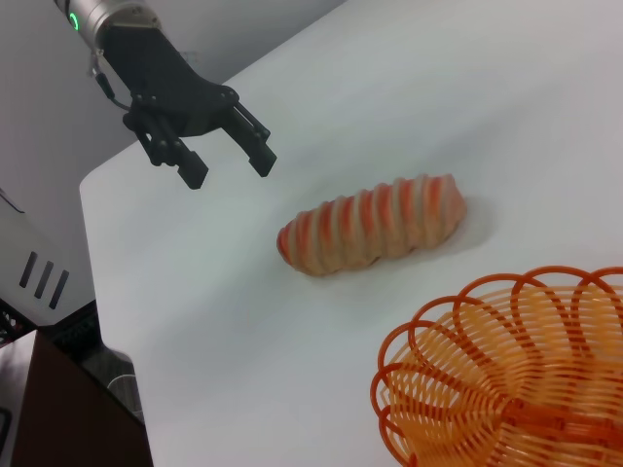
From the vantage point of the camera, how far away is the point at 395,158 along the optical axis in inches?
21.40

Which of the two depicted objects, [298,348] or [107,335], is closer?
[298,348]

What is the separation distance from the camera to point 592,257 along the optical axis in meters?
0.37

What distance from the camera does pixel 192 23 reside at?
900 mm

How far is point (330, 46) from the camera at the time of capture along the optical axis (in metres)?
0.82

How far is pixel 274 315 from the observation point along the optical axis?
1.516 feet

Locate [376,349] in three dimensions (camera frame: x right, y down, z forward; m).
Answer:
(0.039, 0.076, 0.391)

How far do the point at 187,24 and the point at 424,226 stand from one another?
2.075ft

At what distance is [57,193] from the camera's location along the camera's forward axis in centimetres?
102.1

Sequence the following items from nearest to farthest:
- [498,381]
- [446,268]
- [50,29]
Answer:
[498,381], [446,268], [50,29]

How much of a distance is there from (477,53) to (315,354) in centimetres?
37.6

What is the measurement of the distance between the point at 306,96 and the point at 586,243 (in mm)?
440

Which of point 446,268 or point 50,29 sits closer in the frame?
point 446,268

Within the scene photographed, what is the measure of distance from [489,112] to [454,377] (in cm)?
28.2

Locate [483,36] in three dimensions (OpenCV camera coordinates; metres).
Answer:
(0.176, -0.212, 0.634)

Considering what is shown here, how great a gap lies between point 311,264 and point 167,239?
0.23 metres

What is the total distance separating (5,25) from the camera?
85.0 centimetres

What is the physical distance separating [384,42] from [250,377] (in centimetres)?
48.3

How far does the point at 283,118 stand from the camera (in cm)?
71.9

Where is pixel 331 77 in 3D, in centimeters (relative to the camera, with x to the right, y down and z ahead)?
(1.7, -19.8, 74.1)

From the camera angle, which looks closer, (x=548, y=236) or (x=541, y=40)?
(x=548, y=236)

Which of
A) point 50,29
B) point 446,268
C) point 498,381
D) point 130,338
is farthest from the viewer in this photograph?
point 50,29

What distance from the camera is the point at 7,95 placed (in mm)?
907
